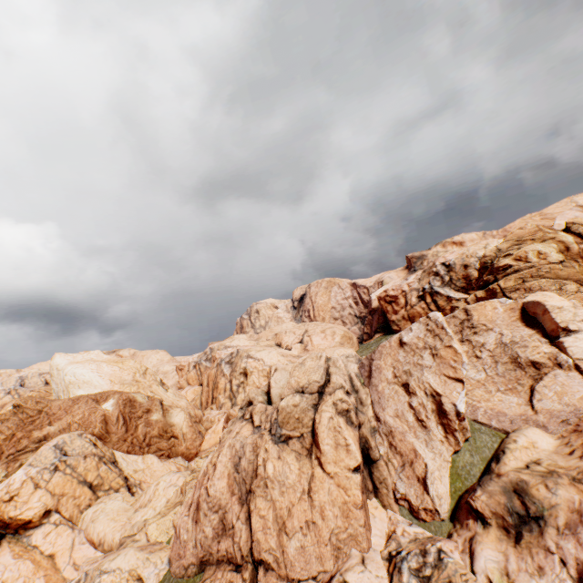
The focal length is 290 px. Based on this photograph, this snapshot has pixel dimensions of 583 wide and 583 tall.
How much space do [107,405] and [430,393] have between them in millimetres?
37056

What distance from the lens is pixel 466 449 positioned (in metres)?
12.5

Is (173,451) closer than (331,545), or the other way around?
(331,545)

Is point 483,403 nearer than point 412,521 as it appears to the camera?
No

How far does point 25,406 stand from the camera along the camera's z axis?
35.3 metres

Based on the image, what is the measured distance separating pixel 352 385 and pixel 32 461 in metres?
31.8

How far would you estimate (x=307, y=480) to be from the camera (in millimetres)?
13297

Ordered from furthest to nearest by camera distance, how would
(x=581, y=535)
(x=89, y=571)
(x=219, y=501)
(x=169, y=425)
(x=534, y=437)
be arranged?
(x=169, y=425)
(x=89, y=571)
(x=219, y=501)
(x=534, y=437)
(x=581, y=535)

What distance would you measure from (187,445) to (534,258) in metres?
45.1

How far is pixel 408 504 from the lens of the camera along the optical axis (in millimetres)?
12172

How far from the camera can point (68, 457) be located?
91.9 feet

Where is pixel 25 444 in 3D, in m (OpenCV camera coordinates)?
(-27.70, 15.92, 30.41)

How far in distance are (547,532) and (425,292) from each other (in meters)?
61.3

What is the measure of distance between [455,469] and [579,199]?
80680 mm

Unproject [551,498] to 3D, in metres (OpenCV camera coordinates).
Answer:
(8.03, 6.40, 9.00)

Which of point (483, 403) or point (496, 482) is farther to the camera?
point (483, 403)

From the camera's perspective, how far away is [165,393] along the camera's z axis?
49406 millimetres

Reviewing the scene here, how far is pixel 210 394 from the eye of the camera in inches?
2574

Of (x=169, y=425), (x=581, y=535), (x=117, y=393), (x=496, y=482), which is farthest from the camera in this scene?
(x=169, y=425)

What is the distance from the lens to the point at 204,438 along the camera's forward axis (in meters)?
45.9

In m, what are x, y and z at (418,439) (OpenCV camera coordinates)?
(5.80, 6.75, 13.30)

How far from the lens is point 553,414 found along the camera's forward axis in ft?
38.6

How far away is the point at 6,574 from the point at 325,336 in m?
62.5
